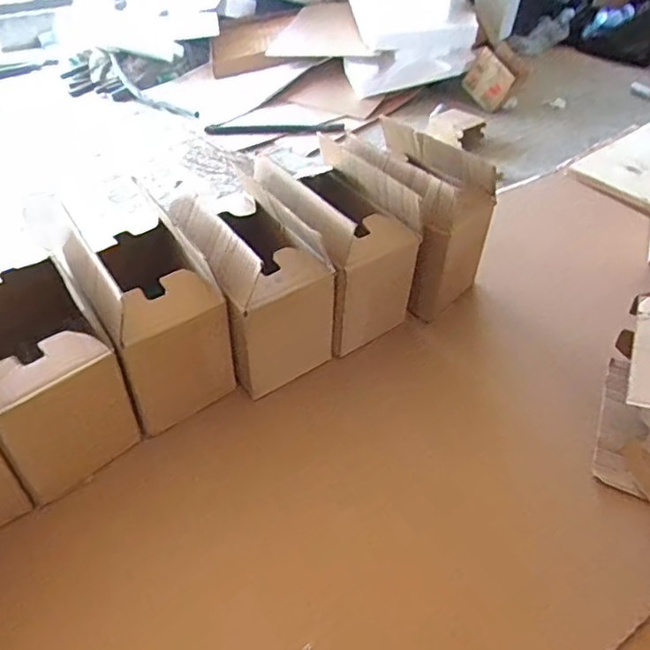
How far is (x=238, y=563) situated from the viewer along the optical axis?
0.720 m

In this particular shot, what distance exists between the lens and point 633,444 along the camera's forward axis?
65.4cm

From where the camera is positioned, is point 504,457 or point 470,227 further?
point 470,227

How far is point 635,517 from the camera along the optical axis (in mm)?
656

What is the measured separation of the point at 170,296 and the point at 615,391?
0.594 metres

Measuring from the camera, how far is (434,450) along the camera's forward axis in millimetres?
767

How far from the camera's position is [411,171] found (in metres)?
0.747

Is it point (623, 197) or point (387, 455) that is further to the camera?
point (623, 197)

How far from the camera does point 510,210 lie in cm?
146.1

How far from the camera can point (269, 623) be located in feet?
2.324

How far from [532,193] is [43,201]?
2.092m

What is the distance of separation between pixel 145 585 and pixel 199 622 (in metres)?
0.079

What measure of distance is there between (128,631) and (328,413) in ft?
1.158

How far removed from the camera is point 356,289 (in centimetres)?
88.3

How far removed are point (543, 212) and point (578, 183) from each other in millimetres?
132

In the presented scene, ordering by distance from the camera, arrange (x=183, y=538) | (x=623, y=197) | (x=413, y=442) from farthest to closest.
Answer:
(x=623, y=197) > (x=413, y=442) > (x=183, y=538)

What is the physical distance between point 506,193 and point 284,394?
98.9 centimetres

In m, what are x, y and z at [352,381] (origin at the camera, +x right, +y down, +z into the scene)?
(0.039, 0.079, 0.782)

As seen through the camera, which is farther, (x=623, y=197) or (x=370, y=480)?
(x=623, y=197)

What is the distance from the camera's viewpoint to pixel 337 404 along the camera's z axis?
784mm

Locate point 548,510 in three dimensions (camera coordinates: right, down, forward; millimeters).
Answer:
(286, 236, 713)

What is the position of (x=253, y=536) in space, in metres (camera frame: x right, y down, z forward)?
(-0.094, 0.280, 0.739)

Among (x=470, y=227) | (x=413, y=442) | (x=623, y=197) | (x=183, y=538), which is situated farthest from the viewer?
(x=623, y=197)
